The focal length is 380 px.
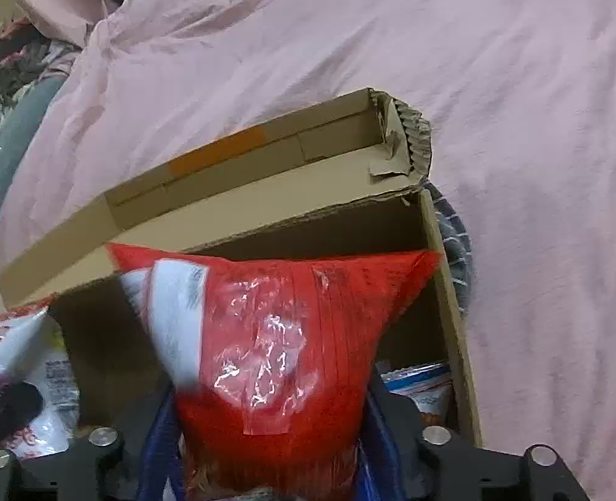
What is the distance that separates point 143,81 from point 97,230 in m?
0.441

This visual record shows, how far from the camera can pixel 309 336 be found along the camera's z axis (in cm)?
8.4

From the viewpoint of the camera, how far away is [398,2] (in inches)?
21.02

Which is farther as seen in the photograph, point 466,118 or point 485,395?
point 466,118

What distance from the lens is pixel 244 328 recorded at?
0.271ft

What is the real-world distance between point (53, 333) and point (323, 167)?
0.678ft

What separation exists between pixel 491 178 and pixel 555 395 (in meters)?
0.182

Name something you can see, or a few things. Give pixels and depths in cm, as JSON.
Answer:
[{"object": "red snack bag", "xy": [277, 351], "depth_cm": 8.1}, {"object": "white bag", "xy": [37, 351], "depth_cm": 14.6}]

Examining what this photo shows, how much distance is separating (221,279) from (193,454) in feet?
0.160

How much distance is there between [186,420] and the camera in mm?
84

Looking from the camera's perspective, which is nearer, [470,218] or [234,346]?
[234,346]

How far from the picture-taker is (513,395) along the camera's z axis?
20.2cm

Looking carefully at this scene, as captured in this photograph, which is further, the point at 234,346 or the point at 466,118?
the point at 466,118

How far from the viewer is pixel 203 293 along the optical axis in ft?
0.277

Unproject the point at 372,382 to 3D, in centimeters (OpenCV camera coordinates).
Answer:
(1.8, 3.5, 9.5)

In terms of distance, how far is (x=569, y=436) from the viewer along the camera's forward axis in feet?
0.563

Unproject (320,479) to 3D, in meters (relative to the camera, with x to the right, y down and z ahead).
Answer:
(0.005, 0.061, 0.088)

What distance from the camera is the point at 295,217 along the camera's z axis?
16.1 cm
